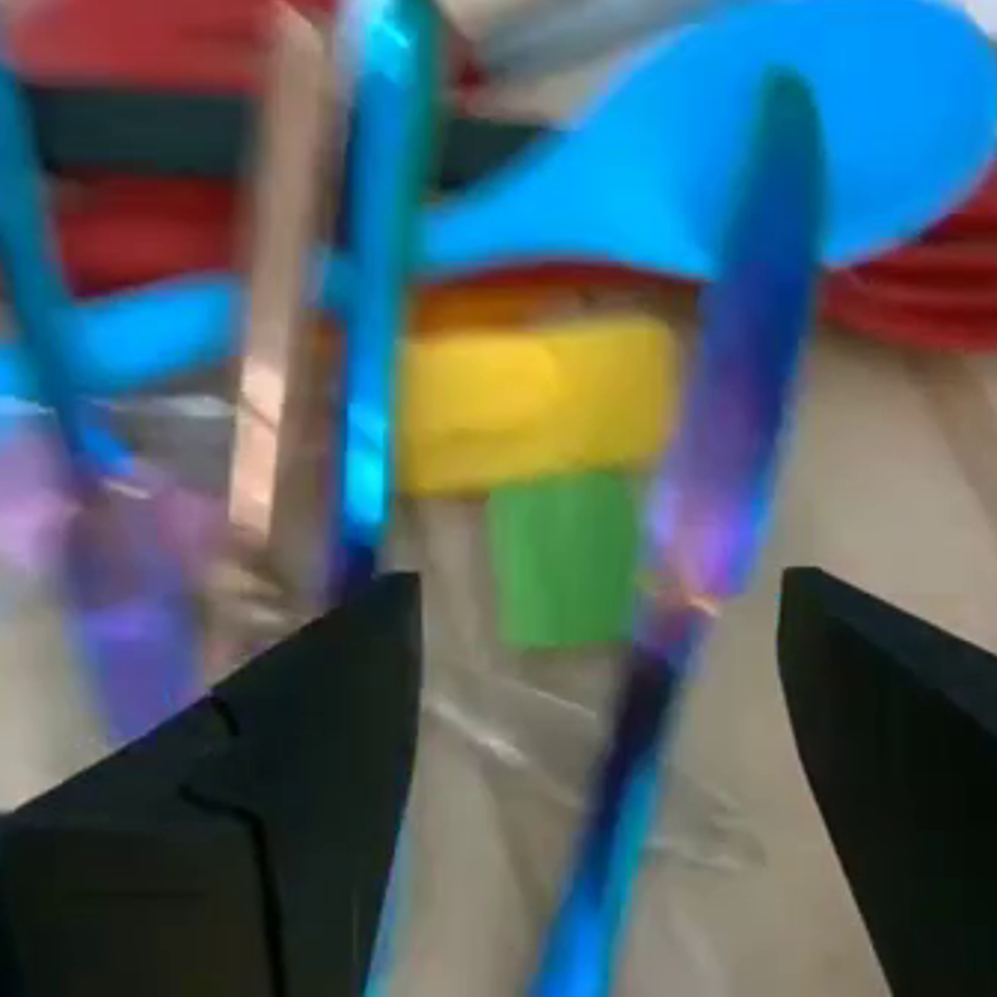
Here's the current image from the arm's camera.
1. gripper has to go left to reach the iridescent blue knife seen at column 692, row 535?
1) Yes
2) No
2)
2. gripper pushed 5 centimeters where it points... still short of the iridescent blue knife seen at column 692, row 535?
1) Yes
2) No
1)
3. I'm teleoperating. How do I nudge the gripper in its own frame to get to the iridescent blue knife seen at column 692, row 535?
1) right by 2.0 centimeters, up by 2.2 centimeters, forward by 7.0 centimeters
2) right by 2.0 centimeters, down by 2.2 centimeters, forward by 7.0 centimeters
2)
